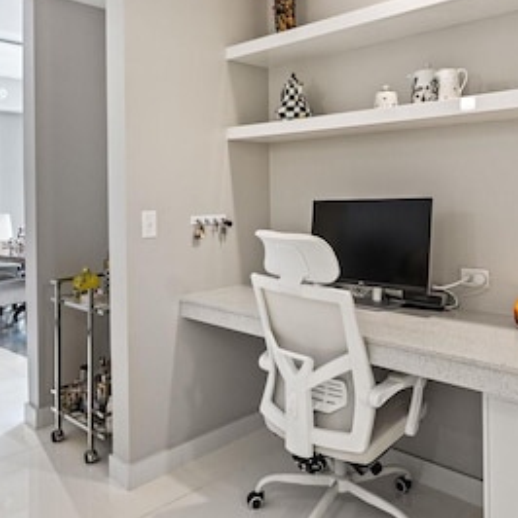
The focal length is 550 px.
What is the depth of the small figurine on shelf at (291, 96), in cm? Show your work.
Opposite edges: (292, 72), (292, 120)
True size ≈ 23.7 cm
Size in the image = 120 − 72 = 48 px
Distance = focal length × true size / size in the image = 550 × 23.7 / 48 = 271.6 cm
